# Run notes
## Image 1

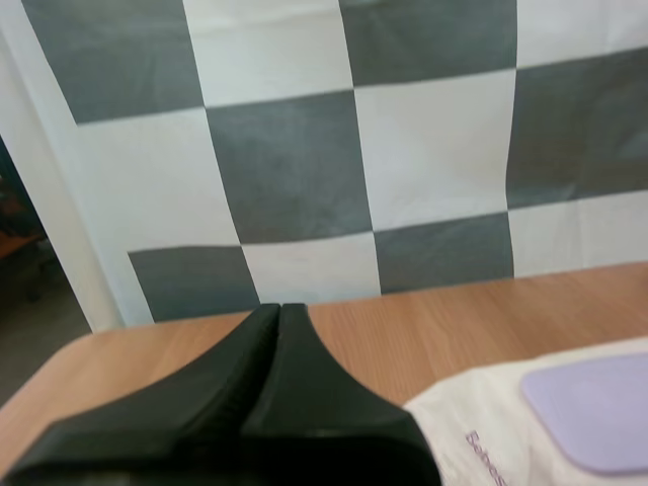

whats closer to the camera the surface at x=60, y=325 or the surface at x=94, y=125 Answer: I'd say the surface at x=94, y=125.
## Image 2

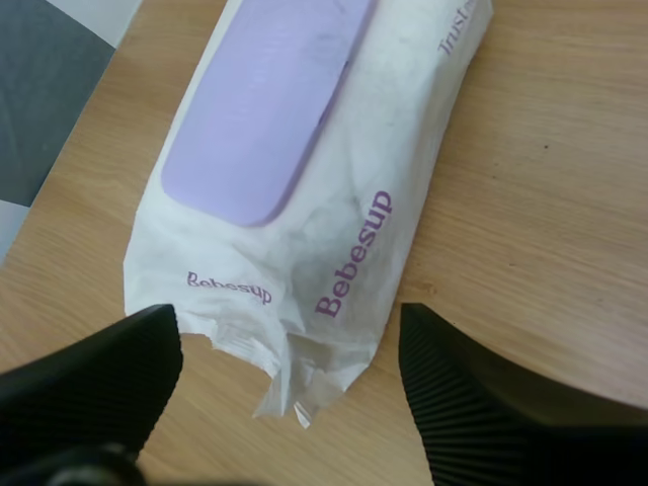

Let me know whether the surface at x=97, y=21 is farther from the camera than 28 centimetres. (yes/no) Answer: Yes
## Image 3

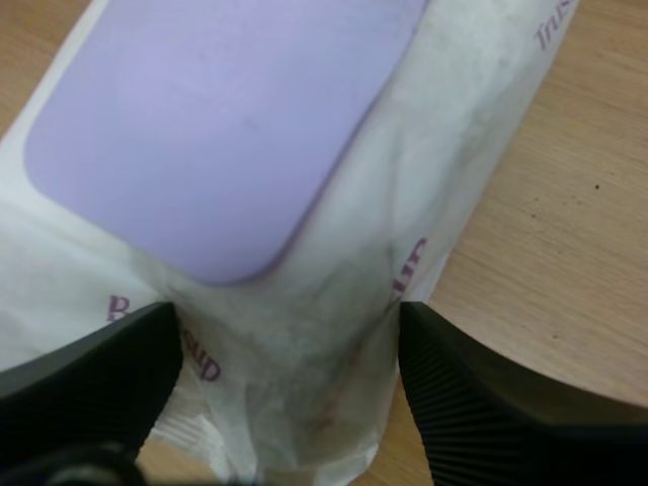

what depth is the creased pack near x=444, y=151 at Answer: 11.3 centimetres from the camera.
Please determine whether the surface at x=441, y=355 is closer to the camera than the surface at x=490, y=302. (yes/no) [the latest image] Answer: Yes
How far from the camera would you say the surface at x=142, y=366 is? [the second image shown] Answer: Close to 9.4 centimetres.
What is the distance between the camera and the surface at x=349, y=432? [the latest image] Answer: Estimated at 11.8 centimetres.
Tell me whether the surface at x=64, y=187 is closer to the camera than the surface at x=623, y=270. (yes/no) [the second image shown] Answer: No
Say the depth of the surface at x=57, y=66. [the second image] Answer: Looks like 36.4 centimetres.
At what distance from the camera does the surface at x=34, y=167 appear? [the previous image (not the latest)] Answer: Its depth is about 38.8 centimetres.
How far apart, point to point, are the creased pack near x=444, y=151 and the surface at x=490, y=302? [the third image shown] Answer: Looks like 4.8 centimetres.
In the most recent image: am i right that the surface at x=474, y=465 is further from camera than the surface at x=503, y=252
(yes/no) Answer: No
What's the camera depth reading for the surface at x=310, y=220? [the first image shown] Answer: Roughly 47.3 centimetres from the viewpoint.
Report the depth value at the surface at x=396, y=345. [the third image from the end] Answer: Roughly 44.8 centimetres.
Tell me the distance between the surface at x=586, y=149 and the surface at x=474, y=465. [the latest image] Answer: I get 11.1 centimetres.
